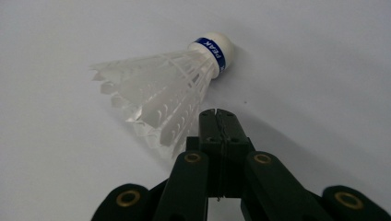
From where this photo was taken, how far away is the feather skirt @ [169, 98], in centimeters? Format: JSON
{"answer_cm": 11.1}
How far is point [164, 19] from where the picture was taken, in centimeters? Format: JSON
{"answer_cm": 15.5}
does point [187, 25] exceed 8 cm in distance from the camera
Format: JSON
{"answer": true}
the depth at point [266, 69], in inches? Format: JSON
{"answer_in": 5.0}
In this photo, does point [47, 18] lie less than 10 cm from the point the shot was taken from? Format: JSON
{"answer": false}
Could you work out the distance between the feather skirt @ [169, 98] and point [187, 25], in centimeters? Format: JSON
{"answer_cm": 6.9}
